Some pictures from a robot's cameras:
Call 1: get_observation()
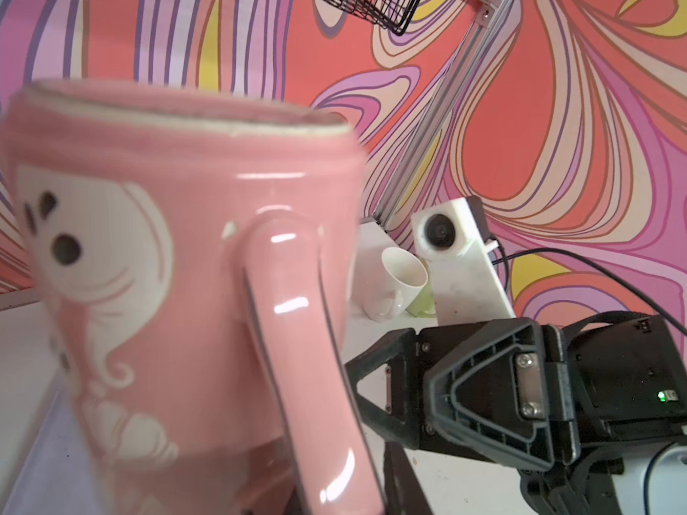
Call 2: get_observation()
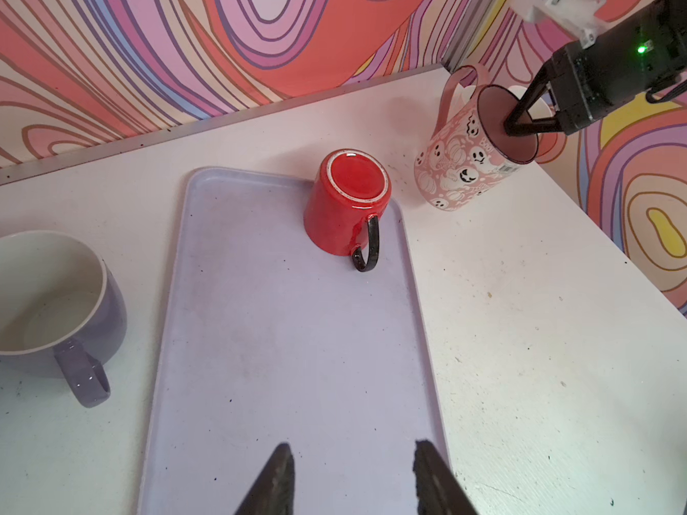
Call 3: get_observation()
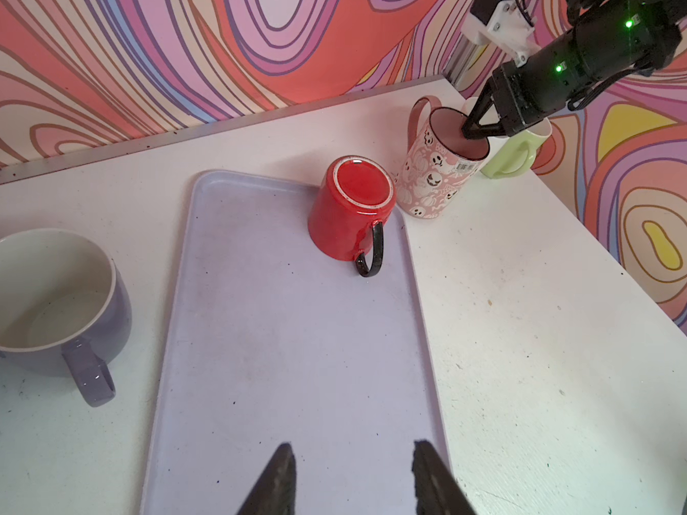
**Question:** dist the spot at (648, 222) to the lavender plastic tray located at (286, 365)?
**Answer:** I get 0.678 m.

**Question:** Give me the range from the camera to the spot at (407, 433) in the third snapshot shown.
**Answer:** Close to 0.344 m.

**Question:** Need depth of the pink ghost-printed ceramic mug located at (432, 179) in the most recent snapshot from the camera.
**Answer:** Depth: 0.447 m.

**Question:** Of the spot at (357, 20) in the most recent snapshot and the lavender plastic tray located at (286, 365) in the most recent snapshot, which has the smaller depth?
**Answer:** The lavender plastic tray located at (286, 365) in the most recent snapshot is closest.

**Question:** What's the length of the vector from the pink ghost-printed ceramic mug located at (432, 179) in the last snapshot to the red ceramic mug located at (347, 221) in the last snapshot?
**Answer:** ~0.146 m

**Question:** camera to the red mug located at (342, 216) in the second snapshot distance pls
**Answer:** Around 0.367 m.

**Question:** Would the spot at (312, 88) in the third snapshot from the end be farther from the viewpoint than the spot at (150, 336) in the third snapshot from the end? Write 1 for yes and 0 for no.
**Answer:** 1

